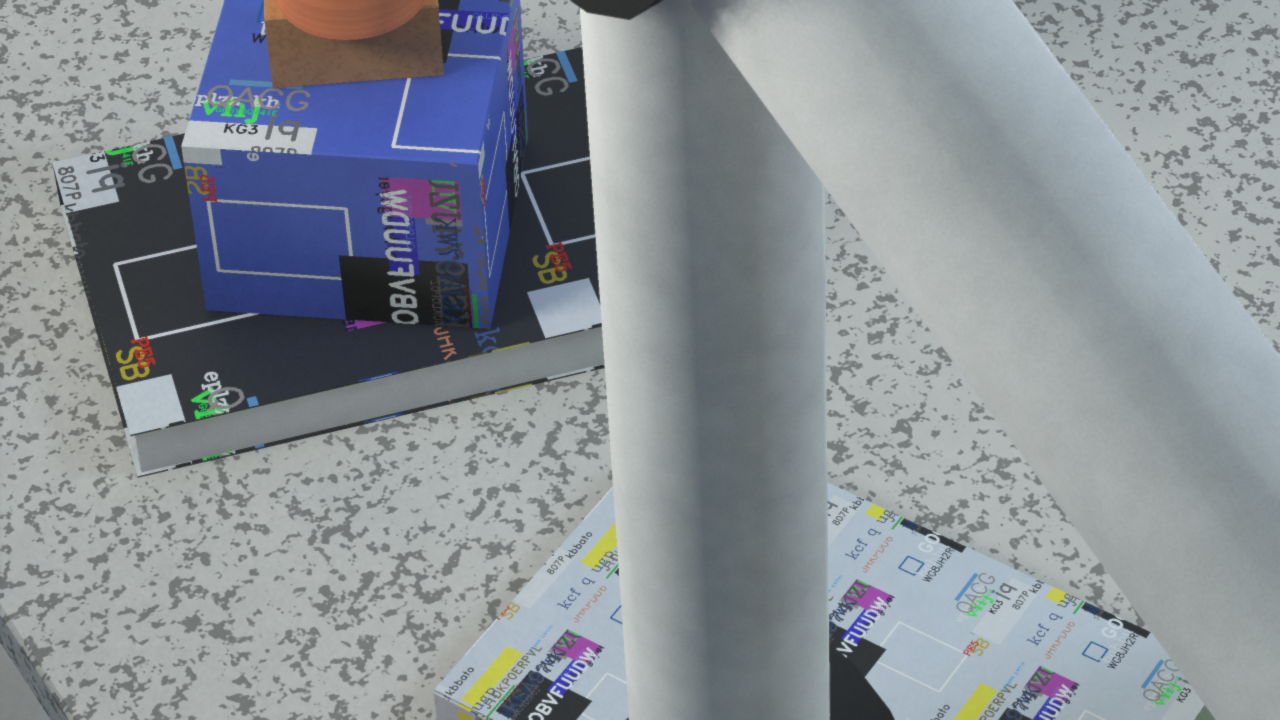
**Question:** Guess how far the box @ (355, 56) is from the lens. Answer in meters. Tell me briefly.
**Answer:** Roughly 1.45 m from the viewpoint.

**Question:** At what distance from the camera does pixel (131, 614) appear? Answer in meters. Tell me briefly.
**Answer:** 1.43 m from the camera.

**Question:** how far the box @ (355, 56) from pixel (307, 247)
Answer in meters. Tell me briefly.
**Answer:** approx 0.08 m

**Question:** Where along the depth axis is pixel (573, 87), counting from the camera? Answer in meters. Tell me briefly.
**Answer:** Roughly 1.60 m from the viewpoint.

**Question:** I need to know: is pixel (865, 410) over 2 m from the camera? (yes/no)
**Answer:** no

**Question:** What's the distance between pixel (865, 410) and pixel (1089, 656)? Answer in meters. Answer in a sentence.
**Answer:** It comes to 0.18 m.

